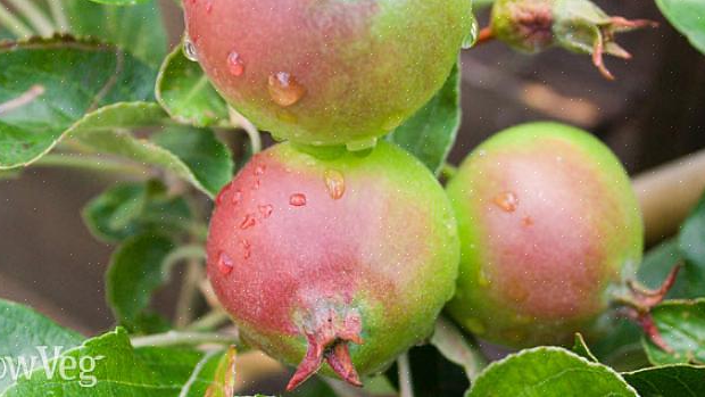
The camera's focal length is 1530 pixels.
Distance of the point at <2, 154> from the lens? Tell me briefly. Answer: Approximately 25.4 centimeters.
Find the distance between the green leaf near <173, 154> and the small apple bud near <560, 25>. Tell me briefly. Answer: Approximately 7.0 centimeters.
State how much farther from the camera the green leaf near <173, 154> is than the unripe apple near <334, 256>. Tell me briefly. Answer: About 3.9 centimeters.
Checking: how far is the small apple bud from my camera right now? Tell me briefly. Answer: 25.8 centimeters from the camera.
